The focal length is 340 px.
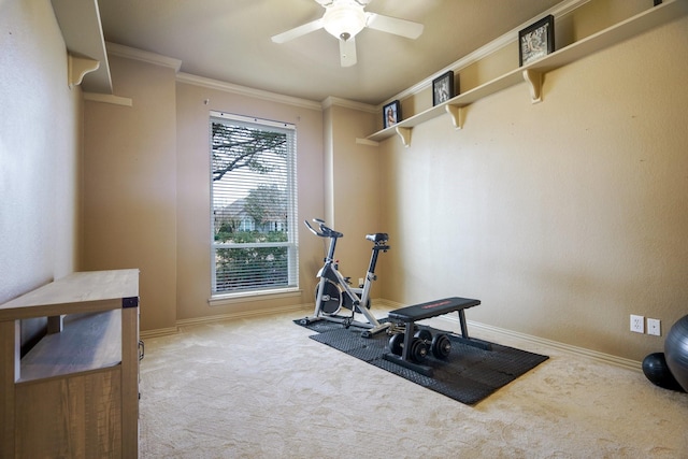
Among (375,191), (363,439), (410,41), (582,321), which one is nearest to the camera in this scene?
(363,439)

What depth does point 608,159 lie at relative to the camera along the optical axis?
261cm

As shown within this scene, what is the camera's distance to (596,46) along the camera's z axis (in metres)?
2.60

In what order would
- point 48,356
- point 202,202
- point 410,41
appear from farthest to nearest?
point 202,202 > point 410,41 > point 48,356

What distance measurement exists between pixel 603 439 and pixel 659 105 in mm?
2234

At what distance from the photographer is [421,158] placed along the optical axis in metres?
4.30

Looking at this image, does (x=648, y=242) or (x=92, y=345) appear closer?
(x=92, y=345)

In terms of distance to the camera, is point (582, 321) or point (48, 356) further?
point (582, 321)

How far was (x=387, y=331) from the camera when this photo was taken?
11.4 feet

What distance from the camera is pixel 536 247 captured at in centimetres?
309

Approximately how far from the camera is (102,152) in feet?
10.6

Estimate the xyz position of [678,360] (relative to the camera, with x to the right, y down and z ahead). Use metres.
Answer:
(1.78, 0.70, 1.79)

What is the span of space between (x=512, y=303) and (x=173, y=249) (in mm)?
3497

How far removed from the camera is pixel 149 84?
11.4 feet

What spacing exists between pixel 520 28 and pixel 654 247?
2178mm

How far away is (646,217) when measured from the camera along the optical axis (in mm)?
2420

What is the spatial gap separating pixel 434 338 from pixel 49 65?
10.6ft

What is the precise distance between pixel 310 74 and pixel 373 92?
3.32ft

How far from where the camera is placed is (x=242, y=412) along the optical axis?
6.46ft

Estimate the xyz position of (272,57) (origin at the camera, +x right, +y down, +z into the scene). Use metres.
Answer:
(-0.75, -1.81, 3.53)

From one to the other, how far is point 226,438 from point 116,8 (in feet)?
10.7

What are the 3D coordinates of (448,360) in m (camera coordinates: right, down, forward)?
(0.84, 1.05, 2.70)

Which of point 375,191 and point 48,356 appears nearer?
point 48,356
